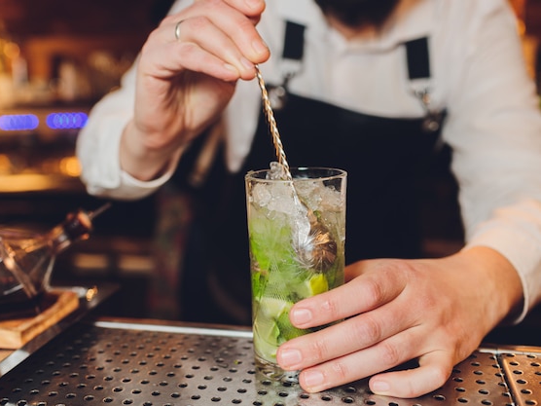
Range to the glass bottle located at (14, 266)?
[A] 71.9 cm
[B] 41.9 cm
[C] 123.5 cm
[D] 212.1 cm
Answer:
A
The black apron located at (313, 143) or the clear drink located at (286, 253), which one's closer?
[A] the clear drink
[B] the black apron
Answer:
A
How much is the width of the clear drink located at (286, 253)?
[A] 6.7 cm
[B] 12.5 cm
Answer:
A
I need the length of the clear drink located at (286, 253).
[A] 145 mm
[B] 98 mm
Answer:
A
